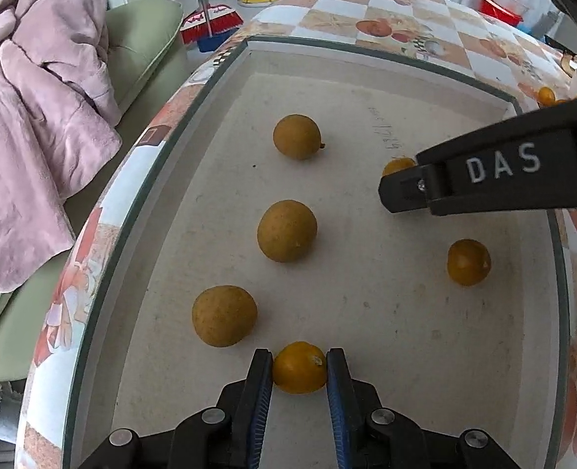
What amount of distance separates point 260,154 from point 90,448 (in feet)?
0.587

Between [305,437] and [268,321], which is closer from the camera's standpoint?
[305,437]

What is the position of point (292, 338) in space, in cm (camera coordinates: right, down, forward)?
(0.2, 4.5, 12.7)

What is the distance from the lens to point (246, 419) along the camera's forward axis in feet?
0.231

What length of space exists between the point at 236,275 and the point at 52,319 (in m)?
0.117

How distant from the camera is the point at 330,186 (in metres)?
0.163

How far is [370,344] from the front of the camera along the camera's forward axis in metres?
0.124

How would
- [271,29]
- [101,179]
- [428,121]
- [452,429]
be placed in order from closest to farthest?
[452,429], [428,121], [271,29], [101,179]

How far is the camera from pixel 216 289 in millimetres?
121

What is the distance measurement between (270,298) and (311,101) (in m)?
0.140

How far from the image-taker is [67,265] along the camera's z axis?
0.152 metres

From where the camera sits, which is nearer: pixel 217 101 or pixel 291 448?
pixel 291 448

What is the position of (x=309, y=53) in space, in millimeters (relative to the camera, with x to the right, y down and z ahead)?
(14, -135, 198)

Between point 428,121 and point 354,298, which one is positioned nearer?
point 354,298

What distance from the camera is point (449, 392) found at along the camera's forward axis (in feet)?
0.367

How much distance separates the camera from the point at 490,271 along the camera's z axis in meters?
0.138

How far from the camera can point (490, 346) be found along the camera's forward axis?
0.395 feet

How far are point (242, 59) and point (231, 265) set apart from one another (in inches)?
6.03

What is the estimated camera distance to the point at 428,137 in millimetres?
182

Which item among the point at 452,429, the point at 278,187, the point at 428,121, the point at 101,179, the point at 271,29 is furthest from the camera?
the point at 101,179

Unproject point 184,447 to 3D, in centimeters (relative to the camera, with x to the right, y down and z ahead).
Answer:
(-2.5, 4.9, 5.6)

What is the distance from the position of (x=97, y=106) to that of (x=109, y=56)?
212mm

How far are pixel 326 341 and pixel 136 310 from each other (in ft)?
0.305
